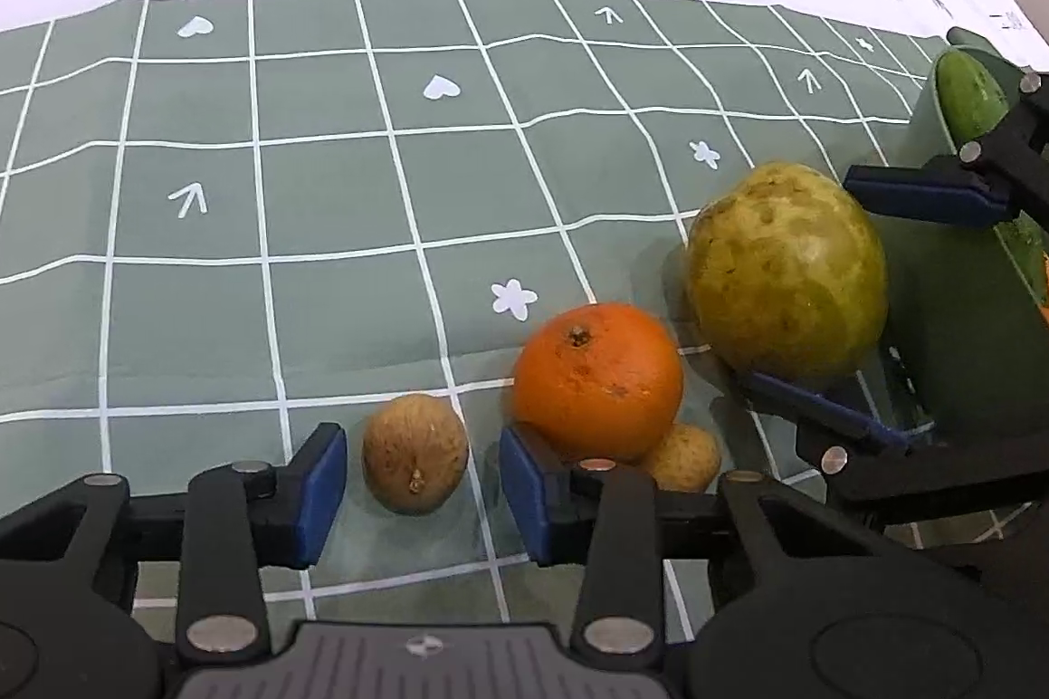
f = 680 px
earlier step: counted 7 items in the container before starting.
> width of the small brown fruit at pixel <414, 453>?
1.0 inches
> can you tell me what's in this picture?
two robot grippers are over a green checked cloth, one around a small round brown item and the other at a big yellow-green fruit, with an orange and a green container nearby.
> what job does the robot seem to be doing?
picking up fruit and vegetables
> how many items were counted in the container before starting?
7 items were counted in the container.
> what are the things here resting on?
a green tablecloth with white grid lines
